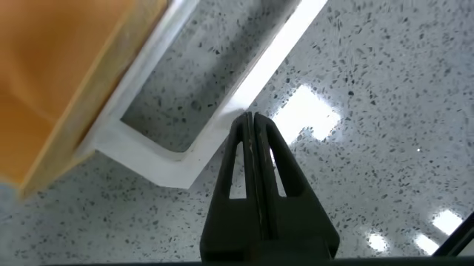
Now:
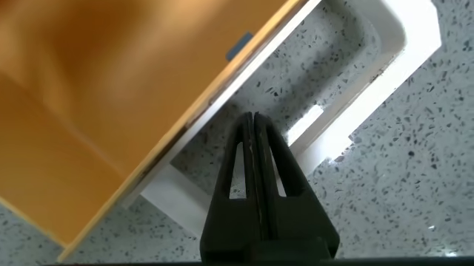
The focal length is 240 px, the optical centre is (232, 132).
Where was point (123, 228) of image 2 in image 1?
[97, 196]
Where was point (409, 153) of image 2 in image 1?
[349, 93]
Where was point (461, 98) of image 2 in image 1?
[388, 36]
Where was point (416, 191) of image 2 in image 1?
[361, 127]
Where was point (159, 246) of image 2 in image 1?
[134, 208]
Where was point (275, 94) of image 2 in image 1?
[217, 52]
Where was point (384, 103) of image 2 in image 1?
[318, 48]
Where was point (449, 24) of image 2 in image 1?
out of view
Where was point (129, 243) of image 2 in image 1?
[105, 209]
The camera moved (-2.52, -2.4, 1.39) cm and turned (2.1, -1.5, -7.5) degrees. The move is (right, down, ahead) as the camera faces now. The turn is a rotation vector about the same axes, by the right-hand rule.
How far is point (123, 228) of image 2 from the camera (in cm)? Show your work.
Same point in image 1: (97, 196)
Lens distortion: small
With the camera's turn undone = (97, 196) rotated by (-2.1, 1.5, 7.5) degrees = (96, 187)
Parallax in y = 187 - 228 = -41 px
Pixels from centre = 187 - 132 = 55 px
Depth = (focal length × move down - pixels from centre × move ahead) / parallax = (240 × (-2.4) - 55 × 1.39) / (-41) = (-576 - 76.45) / (-41) = -652.45 / (-41) = 15.9 cm
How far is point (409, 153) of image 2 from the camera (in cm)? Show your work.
Same point in image 1: (349, 93)
Lens distortion: small
With the camera's turn undone = (349, 93) rotated by (-2.1, 1.5, 7.5) degrees = (360, 118)
Parallax in x = 360 - 409 = -49 px
Pixels from centre = 360 - 232 = 128 px
Depth = (focal length × move right - pixels from centre × move ahead) / parallax = (240 × (-2.52) - 128 × 1.39) / (-49) = (-604.8 - 177.92) / (-49) = -782.72 / (-49) = 16.0 cm
